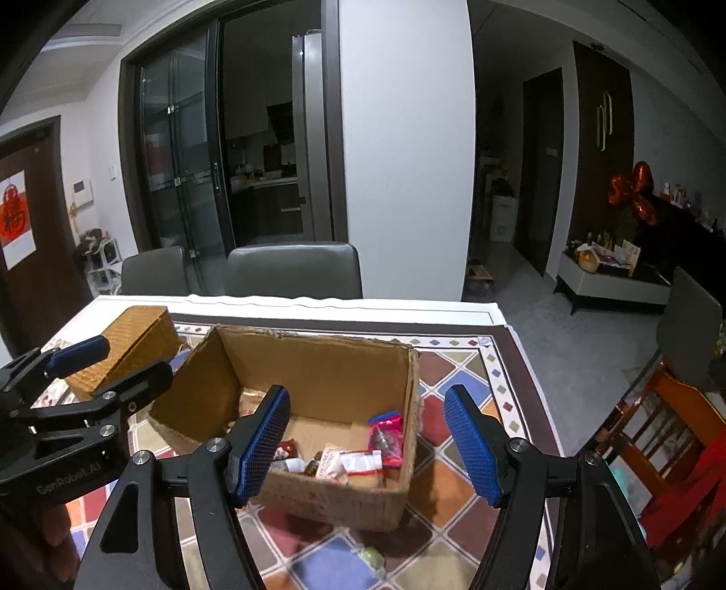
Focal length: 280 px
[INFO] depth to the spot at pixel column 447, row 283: 141 centimetres
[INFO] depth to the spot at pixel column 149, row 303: 67 centimetres
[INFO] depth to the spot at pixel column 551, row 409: 113 centimetres
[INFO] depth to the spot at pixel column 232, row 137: 286 centimetres
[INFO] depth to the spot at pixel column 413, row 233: 128 centimetres
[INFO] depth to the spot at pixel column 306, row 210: 153 centimetres
